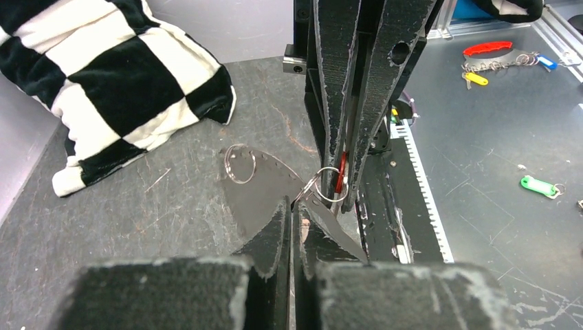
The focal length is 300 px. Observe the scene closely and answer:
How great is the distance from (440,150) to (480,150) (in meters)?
0.073

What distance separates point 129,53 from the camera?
570mm

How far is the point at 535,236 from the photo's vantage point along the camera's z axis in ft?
1.491

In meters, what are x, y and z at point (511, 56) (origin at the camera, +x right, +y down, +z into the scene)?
(0.506, -0.258, 0.690)

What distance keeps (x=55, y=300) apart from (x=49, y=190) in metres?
0.254

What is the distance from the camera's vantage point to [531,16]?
689 millimetres

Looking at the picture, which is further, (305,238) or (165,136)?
(165,136)

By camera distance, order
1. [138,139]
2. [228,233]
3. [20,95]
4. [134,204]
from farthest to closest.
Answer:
[20,95], [138,139], [134,204], [228,233]

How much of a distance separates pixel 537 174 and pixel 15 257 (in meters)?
0.952

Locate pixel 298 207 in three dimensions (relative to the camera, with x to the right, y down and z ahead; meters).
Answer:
(0.001, 0.018, 0.129)

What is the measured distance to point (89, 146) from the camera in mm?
586

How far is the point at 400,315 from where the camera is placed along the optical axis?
0.097ft

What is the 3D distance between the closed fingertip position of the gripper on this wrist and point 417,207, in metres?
0.414

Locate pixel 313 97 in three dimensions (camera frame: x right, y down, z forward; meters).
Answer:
(0.011, -0.042, 0.183)

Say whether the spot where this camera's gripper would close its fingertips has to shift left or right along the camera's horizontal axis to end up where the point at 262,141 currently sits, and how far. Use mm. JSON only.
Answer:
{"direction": "left", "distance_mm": 69}

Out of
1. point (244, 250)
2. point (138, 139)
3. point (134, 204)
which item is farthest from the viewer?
point (138, 139)

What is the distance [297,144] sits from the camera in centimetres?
61.9

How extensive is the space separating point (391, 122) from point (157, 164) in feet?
1.652

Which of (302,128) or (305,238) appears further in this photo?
(302,128)

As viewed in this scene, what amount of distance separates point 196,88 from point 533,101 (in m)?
0.715

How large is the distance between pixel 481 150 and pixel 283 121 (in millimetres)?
398

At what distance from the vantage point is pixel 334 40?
12.8 centimetres

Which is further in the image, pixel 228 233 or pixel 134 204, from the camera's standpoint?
pixel 134 204

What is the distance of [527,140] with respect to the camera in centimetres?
55.6

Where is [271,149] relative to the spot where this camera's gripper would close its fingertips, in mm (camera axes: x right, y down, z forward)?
(-50, -53, 470)

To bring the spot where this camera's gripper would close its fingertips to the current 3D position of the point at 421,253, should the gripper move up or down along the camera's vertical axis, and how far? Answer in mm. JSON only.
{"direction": "down", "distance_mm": 117}

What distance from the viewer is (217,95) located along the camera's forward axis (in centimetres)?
68.9
